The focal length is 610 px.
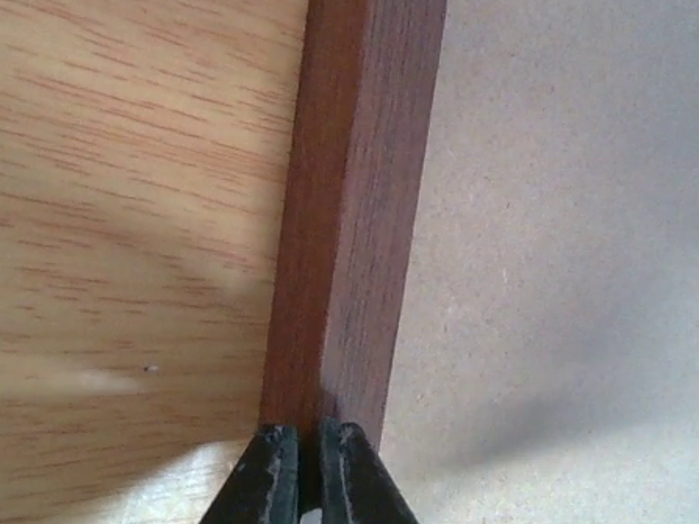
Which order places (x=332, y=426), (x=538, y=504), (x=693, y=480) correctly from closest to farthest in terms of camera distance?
1. (x=332, y=426)
2. (x=538, y=504)
3. (x=693, y=480)

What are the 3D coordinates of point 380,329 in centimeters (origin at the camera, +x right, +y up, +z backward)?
(0.5, -1.1, -10.7)

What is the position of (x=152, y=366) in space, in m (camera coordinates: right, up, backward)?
(-0.030, -0.016, -0.092)

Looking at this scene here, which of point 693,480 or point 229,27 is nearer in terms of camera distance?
point 229,27

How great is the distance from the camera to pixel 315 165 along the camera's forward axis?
3.79 inches

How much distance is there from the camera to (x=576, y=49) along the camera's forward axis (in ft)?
0.430

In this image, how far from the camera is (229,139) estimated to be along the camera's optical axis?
0.091 meters

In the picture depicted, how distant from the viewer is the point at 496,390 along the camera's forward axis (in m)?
0.140

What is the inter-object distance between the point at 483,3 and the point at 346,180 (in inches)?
1.82

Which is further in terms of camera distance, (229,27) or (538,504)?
(538,504)

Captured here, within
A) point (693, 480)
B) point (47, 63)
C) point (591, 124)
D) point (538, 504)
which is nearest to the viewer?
point (47, 63)

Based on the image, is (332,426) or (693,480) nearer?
(332,426)

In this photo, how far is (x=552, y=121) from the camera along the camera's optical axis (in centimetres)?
13.2

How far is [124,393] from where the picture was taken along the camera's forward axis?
9.0 cm

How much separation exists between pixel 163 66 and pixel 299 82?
0.022 m

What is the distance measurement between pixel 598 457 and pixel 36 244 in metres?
0.158

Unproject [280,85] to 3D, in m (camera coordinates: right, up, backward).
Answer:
(-0.011, 0.028, -0.094)

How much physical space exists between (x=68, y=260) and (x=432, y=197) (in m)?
0.065

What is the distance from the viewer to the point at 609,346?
16.6cm

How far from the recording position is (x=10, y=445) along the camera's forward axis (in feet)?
0.267

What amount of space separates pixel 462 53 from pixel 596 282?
74 mm

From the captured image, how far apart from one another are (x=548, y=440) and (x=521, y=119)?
0.082 m

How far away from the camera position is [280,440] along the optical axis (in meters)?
0.088
